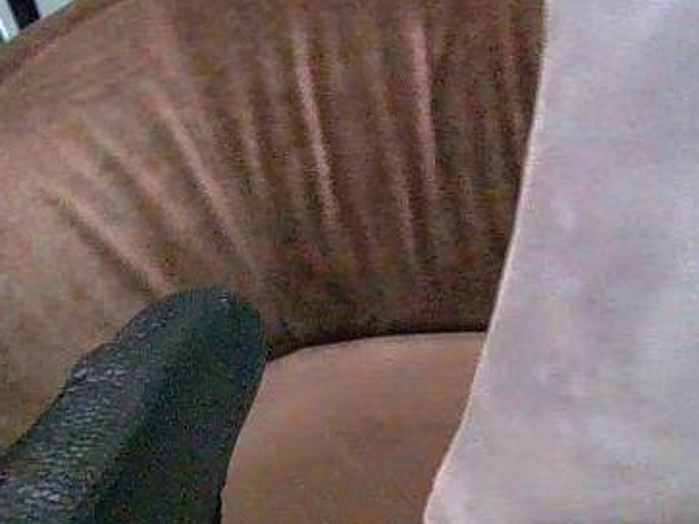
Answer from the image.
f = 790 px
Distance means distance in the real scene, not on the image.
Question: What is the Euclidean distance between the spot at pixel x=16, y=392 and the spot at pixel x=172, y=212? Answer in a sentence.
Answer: The straight-line distance between the spot at pixel x=16, y=392 and the spot at pixel x=172, y=212 is 187 millimeters.

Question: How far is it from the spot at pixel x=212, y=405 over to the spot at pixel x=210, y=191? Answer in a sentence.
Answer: The estimated distance from the spot at pixel x=210, y=191 to the spot at pixel x=212, y=405 is 633 millimeters.

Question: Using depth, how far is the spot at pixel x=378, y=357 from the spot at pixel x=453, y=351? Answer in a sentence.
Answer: In the real scene, the spot at pixel x=378, y=357 and the spot at pixel x=453, y=351 are separated by 71 millimeters, point to point.

